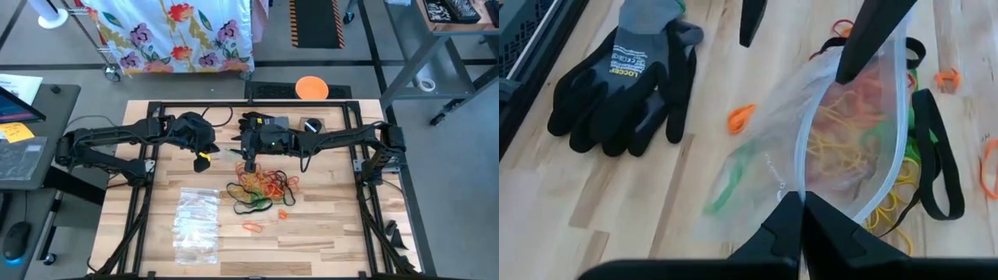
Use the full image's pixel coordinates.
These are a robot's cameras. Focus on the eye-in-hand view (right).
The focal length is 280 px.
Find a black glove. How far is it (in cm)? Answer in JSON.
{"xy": [619, 82], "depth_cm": 32.2}
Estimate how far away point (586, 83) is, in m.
0.31
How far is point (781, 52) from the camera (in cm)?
37.3
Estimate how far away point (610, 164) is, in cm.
30.2
